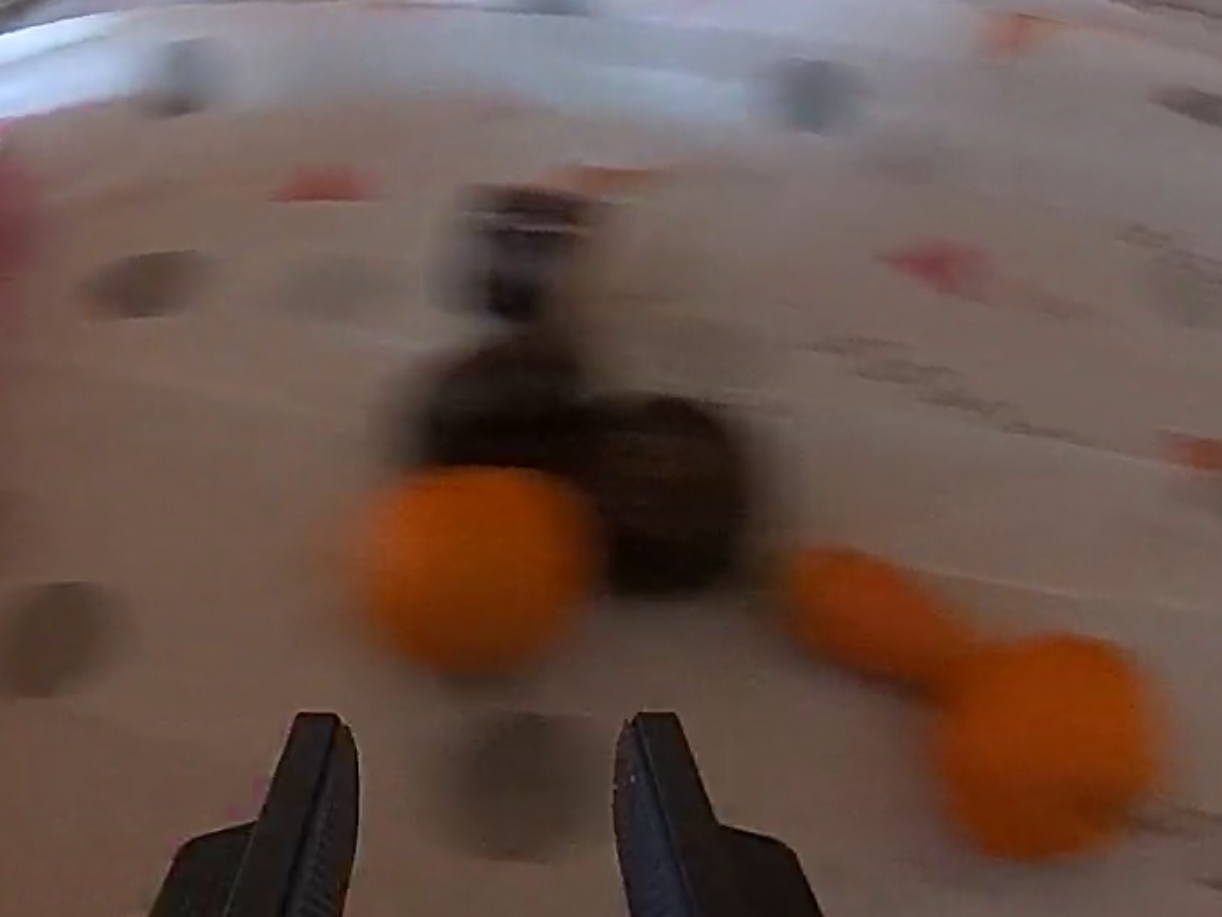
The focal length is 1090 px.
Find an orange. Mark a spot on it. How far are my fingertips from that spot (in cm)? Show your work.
Where the fingertips would meet: at (491, 750), depth ≈ 12.9 cm
Orange: at (472, 557), depth ≈ 18.5 cm
Forward = object depth − fingertip depth = 18.5 − 12.9 = 5.6 cm
Right of the fingertips ≈ -0.3 cm
Down from the fingertips ≈ -1.8 cm
Straight-line distance = √(forward² + right² + down²) = √(5.6² + (-0.3)² + (-1.8)²) = 5.9 cm
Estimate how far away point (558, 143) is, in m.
0.33
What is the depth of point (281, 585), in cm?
21.9
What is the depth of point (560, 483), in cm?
20.1
